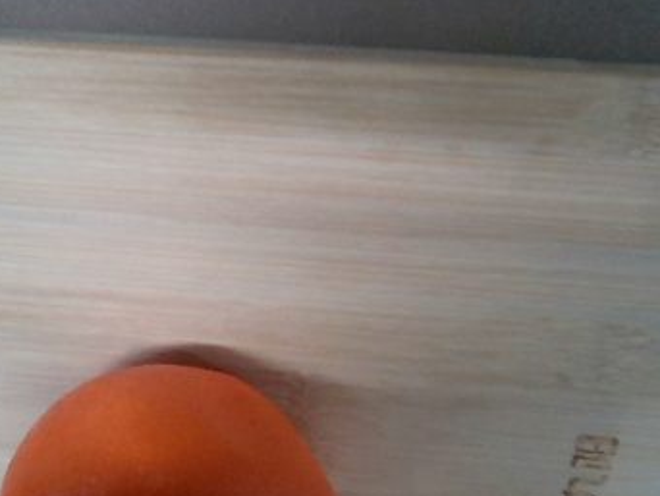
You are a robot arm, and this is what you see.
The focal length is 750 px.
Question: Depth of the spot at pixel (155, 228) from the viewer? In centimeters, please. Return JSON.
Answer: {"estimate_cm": 16.6}

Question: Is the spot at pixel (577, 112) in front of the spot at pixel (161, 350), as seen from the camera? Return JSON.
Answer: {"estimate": true}

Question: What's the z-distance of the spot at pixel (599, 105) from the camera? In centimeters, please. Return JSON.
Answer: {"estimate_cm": 15.4}

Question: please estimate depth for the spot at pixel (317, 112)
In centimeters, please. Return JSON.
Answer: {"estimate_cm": 15.6}

